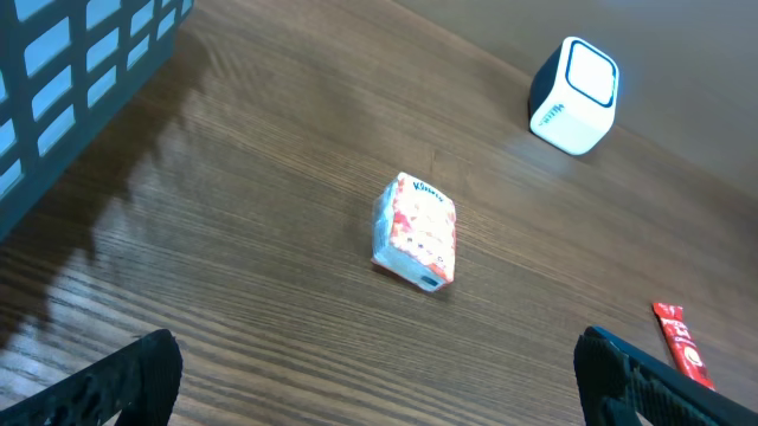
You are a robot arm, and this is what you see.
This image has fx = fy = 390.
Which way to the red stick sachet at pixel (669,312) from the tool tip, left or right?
Right

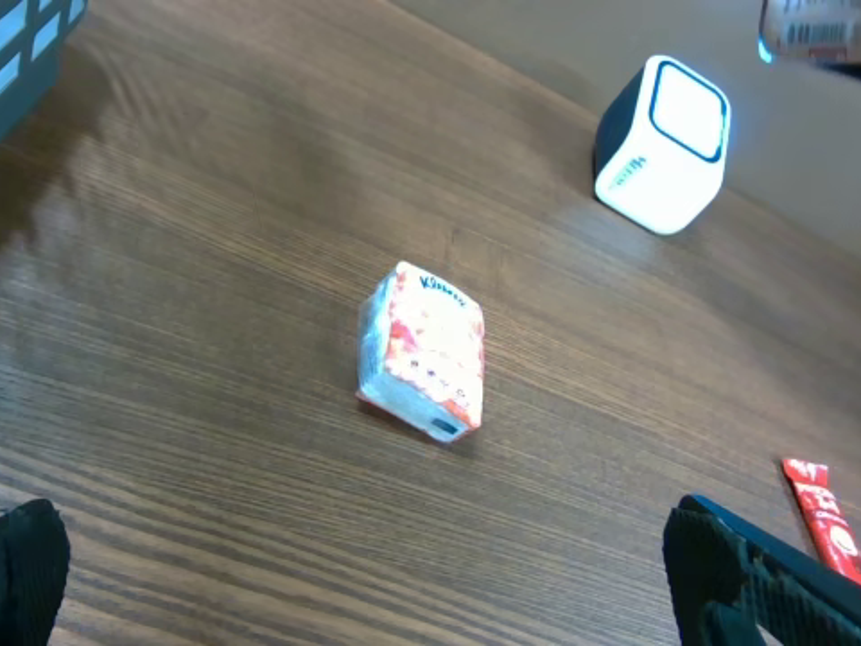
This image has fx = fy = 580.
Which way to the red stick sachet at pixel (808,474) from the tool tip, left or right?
Right

